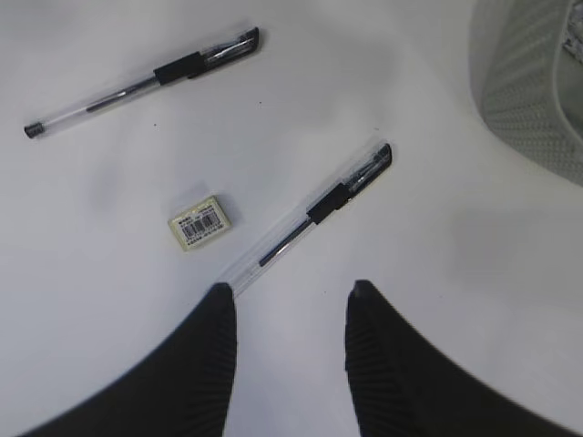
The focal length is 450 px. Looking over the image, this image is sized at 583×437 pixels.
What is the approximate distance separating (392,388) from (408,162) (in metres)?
0.231

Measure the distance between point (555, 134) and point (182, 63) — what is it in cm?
20.5

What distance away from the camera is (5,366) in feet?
0.903

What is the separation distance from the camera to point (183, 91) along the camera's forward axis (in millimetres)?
278

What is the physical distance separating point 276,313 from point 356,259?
62 millimetres

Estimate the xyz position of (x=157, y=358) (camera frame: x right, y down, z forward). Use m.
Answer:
(-0.025, 0.028, 0.081)

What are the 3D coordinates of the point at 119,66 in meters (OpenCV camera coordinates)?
(-0.106, -0.082, 0.274)

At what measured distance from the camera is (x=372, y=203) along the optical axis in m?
0.291

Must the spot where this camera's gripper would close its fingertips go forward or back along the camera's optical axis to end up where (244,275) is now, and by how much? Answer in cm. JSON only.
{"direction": "forward", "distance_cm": 16.4}

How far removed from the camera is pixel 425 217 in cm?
29.4

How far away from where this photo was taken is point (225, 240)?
0.930 ft

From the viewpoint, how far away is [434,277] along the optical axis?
0.296 m

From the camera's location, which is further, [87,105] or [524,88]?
[87,105]

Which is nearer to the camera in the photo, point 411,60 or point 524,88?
point 524,88

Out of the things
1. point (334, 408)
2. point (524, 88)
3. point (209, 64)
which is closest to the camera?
point (524, 88)

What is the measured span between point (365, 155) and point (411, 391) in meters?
0.228

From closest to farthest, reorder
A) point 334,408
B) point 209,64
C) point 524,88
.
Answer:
1. point 524,88
2. point 209,64
3. point 334,408

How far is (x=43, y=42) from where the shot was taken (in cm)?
27.0

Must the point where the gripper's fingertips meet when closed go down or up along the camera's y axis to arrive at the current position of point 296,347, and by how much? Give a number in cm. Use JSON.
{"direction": "down", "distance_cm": 6.9}

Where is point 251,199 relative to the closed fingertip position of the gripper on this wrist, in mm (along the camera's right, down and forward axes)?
(-25, -26, 163)

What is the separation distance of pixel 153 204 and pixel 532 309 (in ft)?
0.849

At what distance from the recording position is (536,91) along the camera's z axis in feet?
0.703

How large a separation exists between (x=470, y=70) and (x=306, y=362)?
0.218 m

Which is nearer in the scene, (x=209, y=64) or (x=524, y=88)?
(x=524, y=88)

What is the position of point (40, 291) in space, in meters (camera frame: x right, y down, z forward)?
(-0.154, 0.056, 0.275)

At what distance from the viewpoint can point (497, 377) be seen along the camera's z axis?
30.2 centimetres

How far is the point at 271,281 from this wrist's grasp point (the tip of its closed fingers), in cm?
16.8
